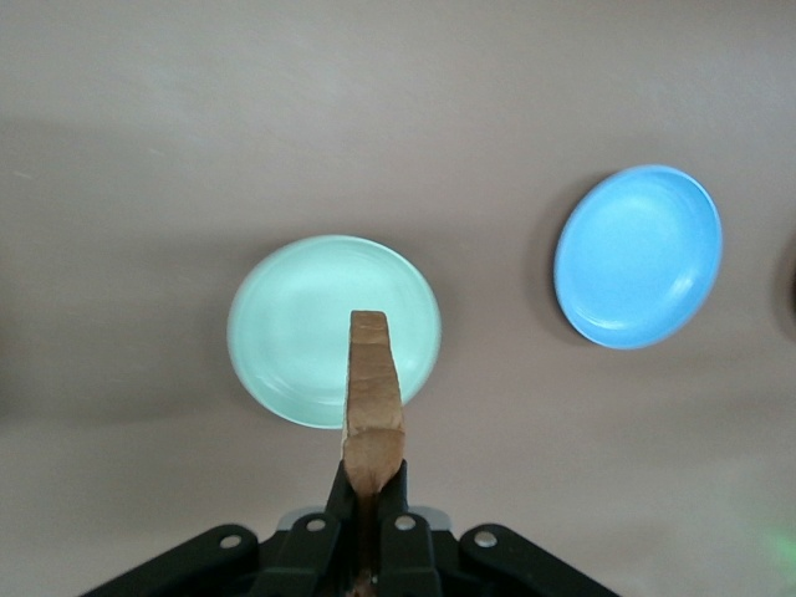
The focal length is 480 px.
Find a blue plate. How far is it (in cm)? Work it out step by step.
Location: (639, 245)
Edge pixels: (595, 342), (680, 172)
Size in the image = √((680 - 595)² + (342 - 172)²) = 190 px
Physical size ≈ 19.9 cm
Distance from the camera = focal length · physical size / size in the image = 480 · 19.9 / 190 = 50.3 cm
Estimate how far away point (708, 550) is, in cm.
71.6
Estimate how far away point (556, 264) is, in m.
0.497
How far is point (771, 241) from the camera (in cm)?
57.5
